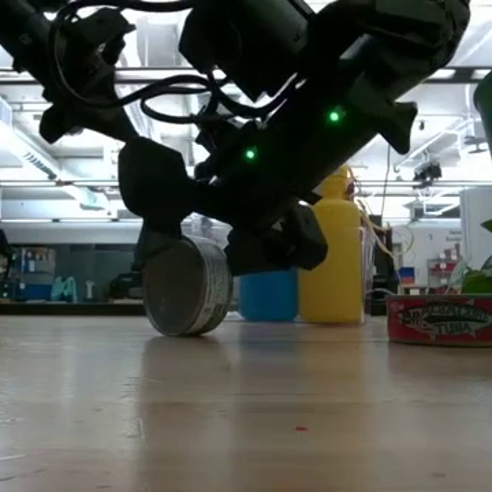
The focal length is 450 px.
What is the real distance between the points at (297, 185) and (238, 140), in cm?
5.9
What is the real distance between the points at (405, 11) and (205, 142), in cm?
16.2
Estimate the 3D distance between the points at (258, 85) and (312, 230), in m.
0.13
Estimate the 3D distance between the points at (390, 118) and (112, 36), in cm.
27.1
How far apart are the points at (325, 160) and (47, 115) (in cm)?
36.1
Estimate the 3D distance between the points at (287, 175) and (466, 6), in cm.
16.2
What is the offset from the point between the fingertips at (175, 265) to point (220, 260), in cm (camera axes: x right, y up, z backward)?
4.0, 0.5, -1.0
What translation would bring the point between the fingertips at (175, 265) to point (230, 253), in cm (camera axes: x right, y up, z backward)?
4.9, 1.1, -0.4
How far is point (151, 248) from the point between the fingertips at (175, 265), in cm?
6.2
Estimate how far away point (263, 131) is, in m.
0.29
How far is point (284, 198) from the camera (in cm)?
30.3
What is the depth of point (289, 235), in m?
0.38
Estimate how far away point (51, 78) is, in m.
0.45
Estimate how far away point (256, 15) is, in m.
0.26
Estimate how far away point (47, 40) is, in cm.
44.7
